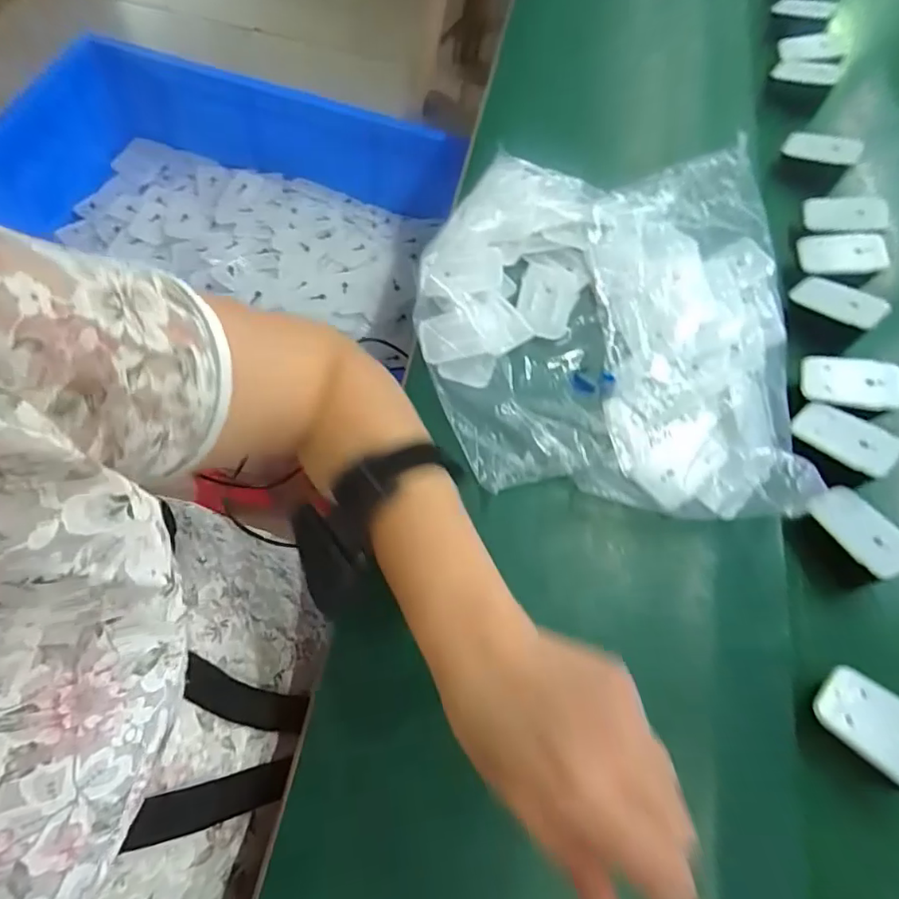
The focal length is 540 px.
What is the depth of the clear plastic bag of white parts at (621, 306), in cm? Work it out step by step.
Endpoints: (414, 329), (785, 329)
True size ≈ 29.7 cm
Size in pixels = 785 - 414 = 371 px
Depth = focal length · true size / size in pixels = 540 · 29.7 / 371 = 43.2 cm
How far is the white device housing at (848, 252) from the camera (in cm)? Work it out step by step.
Endpoints: (797, 257), (889, 253)
True size ≈ 8.2 cm
Size in pixels = √((889 - 797)² + (257 - 253)²) = 92 px
Depth = focal length · true size / size in pixels = 540 · 8.2 / 92 = 48.1 cm
